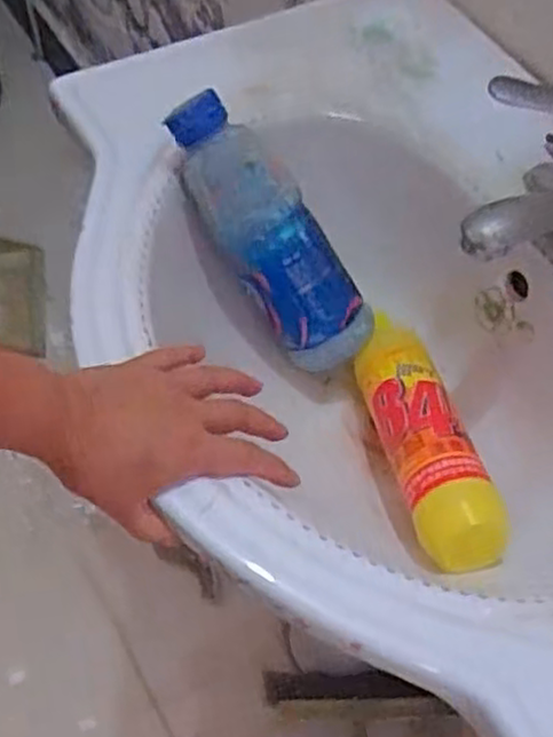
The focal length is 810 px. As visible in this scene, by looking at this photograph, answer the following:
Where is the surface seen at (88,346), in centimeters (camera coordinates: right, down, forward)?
(-11.8, -1.3, 51.5)

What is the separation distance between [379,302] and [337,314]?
5.9cm

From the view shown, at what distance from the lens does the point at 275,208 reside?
1.921 ft

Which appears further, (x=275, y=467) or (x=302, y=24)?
(x=302, y=24)

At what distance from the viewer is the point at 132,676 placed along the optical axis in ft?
4.00

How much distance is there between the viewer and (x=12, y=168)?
205.9 centimetres

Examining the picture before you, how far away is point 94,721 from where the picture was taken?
1.19m

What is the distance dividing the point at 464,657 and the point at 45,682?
3.295 feet

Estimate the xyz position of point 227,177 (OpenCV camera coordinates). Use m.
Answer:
(-0.034, -0.130, 0.574)

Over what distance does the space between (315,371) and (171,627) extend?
0.74 meters

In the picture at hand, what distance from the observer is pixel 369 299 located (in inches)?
26.75

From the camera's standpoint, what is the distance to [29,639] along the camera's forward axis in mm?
1257

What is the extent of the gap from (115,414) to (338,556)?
0.14 m

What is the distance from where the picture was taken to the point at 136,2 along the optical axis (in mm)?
1556

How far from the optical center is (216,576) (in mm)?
1243

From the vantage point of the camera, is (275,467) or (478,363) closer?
(275,467)

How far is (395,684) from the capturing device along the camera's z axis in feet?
3.65

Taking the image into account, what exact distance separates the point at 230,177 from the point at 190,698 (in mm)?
885

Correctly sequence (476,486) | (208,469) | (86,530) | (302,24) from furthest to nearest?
(86,530), (302,24), (476,486), (208,469)

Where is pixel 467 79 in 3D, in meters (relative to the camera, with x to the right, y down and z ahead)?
(0.152, -0.228, 0.669)

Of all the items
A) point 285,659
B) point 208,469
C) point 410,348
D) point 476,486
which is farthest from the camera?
point 285,659

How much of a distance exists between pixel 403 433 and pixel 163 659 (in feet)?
2.68
